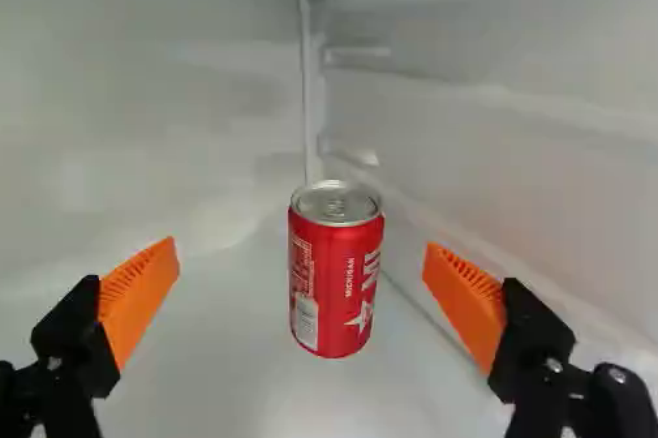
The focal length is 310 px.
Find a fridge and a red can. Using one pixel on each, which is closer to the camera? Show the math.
Fridge: at (133, 47), depth ~ 24.7 cm
Red can: at (336, 220), depth ~ 16.7 cm
Compare the depths: 16.7 < 24.7
Answer: red can
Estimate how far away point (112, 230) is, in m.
0.280
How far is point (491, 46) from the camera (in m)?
0.154
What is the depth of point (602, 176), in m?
0.123
